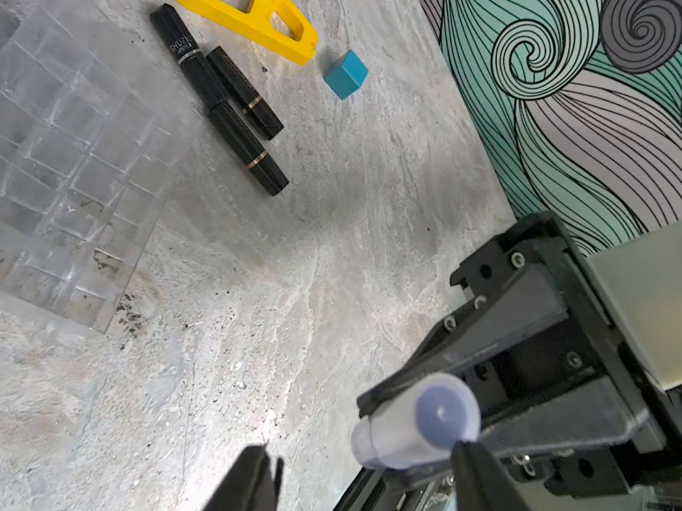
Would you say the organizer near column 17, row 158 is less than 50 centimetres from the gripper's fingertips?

Yes.

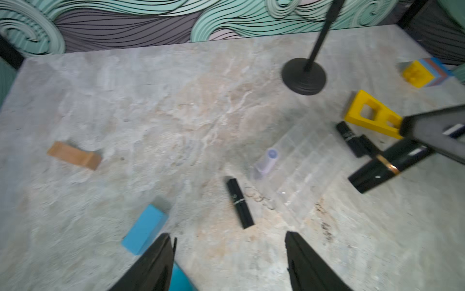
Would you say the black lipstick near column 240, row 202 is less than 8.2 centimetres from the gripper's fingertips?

No.

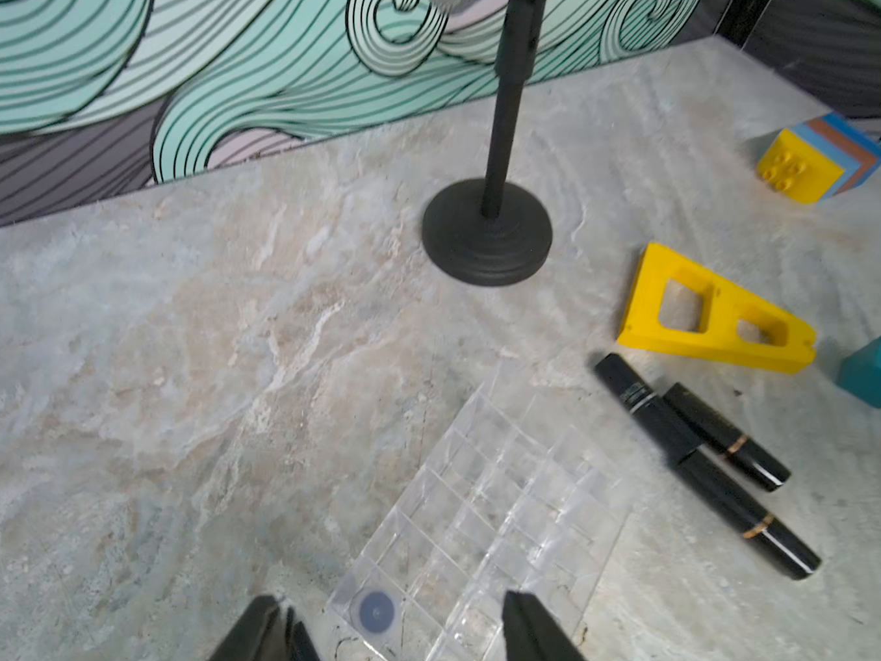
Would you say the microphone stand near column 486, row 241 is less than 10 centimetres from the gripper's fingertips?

No.

